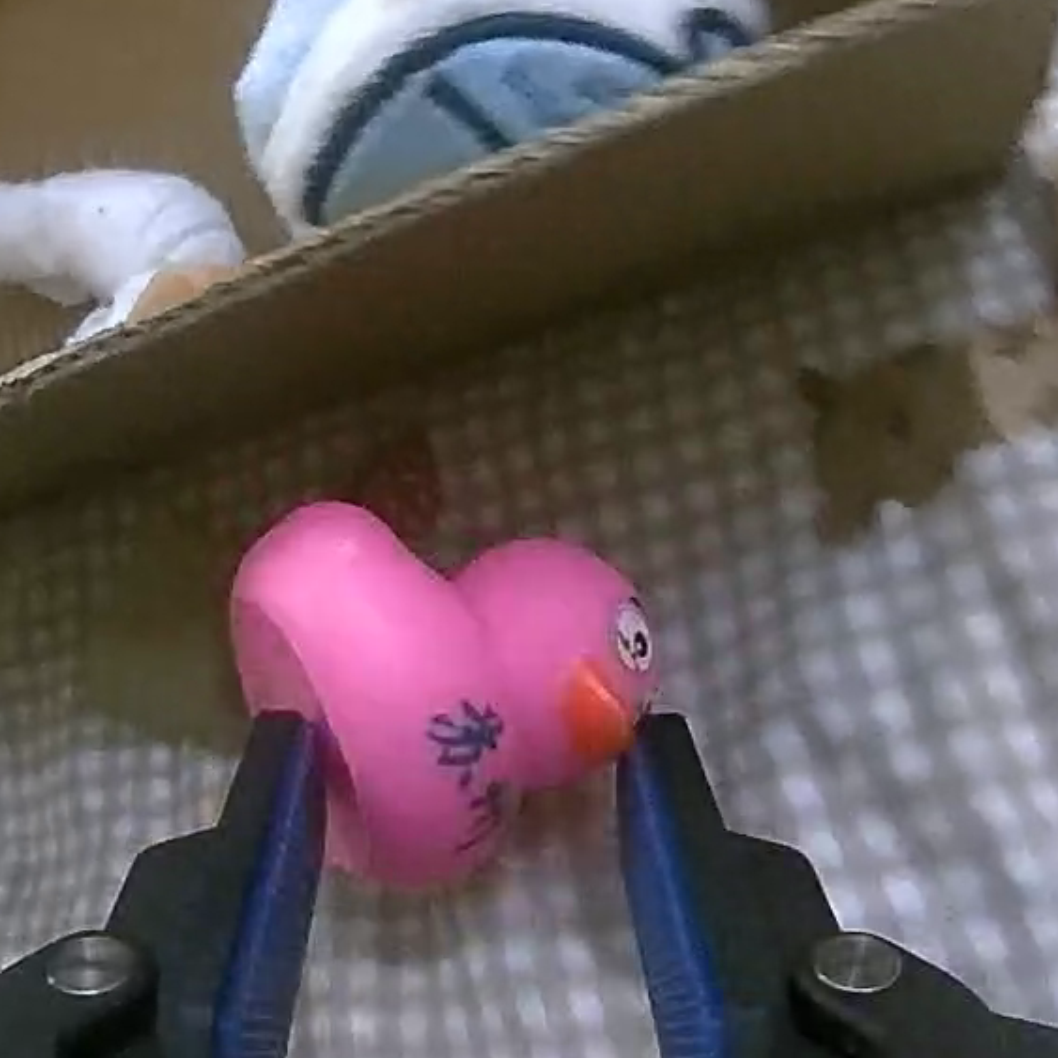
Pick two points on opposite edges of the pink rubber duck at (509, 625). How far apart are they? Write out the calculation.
Physical size ≈ 3.8 cm
Edges: (318, 725), (615, 570)
Size in the image = √((615 - 318)² + (725 - 570)²) = 335 px
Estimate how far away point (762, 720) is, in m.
0.142
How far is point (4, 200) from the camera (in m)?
0.223
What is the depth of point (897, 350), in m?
0.161
